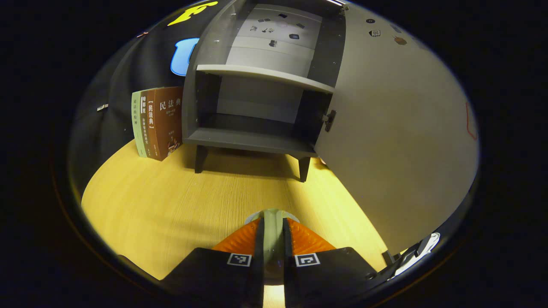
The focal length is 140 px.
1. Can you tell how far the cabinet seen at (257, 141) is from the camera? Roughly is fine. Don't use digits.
three hundred fifty millimetres
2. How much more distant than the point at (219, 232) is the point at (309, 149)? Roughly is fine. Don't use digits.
one hundred forty-two millimetres
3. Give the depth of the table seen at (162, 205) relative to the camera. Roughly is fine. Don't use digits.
two hundred thirty-four millimetres
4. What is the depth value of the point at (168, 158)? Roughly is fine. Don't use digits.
three hundred ninety-two millimetres
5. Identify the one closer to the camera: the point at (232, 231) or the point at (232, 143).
the point at (232, 231)
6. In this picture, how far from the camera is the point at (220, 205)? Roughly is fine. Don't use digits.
two hundred ninety-six millimetres
